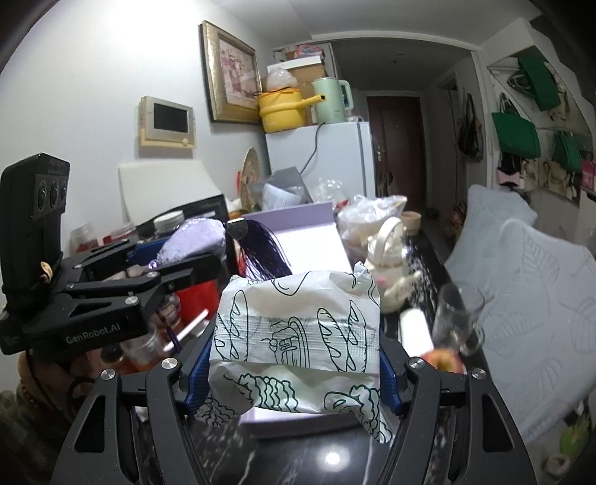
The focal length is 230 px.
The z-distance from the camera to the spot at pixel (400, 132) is 306.4 centimeters.
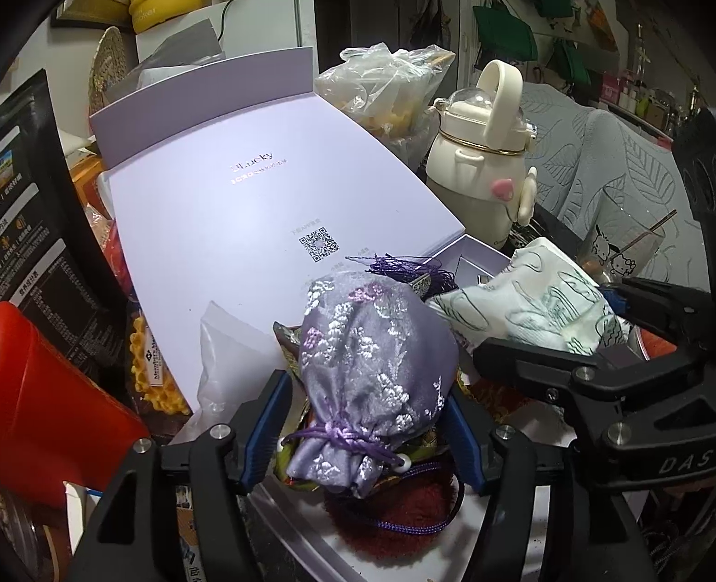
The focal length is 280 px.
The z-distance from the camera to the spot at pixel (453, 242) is 20.3 centimeters.
